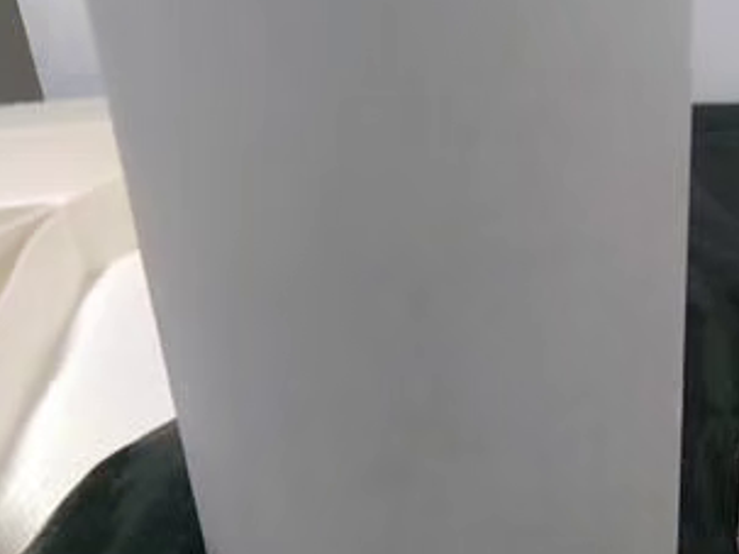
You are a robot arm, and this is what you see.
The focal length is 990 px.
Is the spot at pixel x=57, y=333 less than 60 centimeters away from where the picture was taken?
Yes

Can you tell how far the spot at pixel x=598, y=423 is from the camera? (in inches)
Approximately 2.4 inches

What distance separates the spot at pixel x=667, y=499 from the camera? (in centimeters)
Approximately 6.9 centimeters

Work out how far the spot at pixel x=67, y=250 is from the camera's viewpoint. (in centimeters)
Approximately 40.9 centimeters

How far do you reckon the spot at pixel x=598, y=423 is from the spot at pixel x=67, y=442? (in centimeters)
Approximately 26.2 centimeters

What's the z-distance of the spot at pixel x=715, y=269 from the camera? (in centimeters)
Approximately 33.7 centimeters

